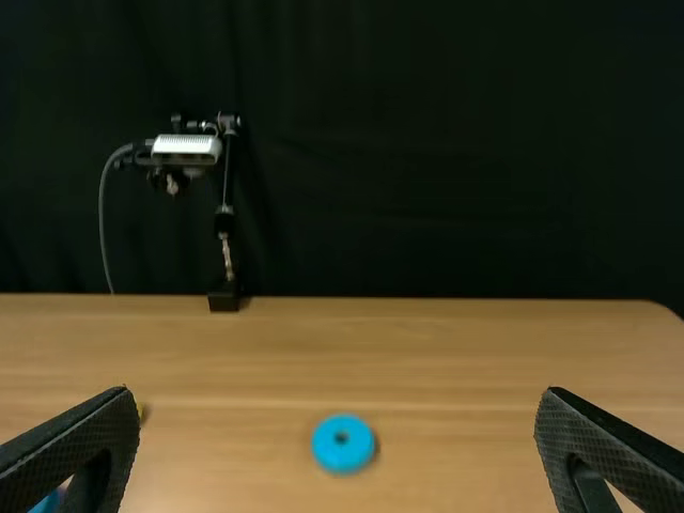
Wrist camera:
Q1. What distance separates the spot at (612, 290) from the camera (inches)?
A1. 29.0 inches from the camera.

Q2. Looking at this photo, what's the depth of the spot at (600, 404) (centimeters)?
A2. 47.0 centimeters, roughly.

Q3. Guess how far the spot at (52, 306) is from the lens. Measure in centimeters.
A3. Around 68.8 centimeters.

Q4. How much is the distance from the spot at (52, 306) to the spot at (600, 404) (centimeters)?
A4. My estimate is 81.1 centimeters.

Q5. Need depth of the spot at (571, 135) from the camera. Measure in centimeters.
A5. 63.5 centimeters from the camera.

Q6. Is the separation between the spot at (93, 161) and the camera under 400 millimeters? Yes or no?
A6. no

